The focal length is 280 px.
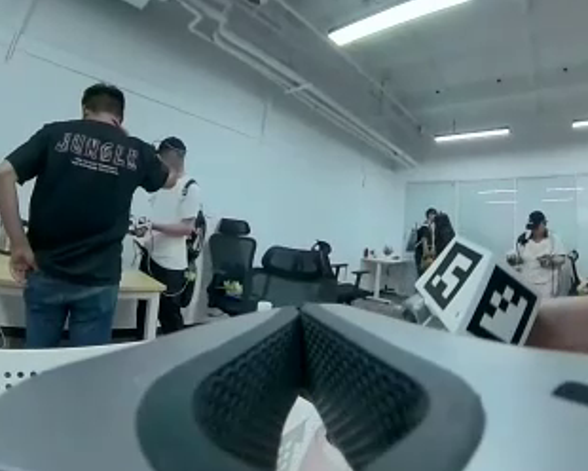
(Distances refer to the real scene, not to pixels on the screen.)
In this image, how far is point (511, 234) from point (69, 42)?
21.000 ft

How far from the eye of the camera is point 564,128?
374.9cm

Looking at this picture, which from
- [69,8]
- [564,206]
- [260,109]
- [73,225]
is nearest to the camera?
[73,225]

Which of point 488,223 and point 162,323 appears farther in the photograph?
point 488,223

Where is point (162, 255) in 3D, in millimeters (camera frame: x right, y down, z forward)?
(-919, 164, 1953)

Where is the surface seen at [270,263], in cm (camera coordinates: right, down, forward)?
(-13.2, 15.6, 162.8)

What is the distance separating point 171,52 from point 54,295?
2.446m

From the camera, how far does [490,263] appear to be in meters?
0.191

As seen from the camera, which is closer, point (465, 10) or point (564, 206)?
point (465, 10)

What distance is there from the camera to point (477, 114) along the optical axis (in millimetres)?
4628

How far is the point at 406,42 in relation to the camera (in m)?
3.039

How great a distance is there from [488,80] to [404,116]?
1.662 m

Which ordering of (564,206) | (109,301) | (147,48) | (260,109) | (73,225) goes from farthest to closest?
(564,206) → (260,109) → (147,48) → (109,301) → (73,225)

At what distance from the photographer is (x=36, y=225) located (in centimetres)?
85.0

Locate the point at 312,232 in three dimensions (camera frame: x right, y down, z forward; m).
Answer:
(0.250, -0.035, 4.025)

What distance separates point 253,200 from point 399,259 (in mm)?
2775

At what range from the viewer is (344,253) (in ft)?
15.180

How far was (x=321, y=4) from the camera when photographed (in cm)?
252.6

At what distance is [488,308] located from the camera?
18.7cm

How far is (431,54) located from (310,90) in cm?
194.5

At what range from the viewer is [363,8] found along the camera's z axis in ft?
8.261

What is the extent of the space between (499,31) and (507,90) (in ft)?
5.117

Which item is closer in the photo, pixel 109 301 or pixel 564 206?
pixel 109 301
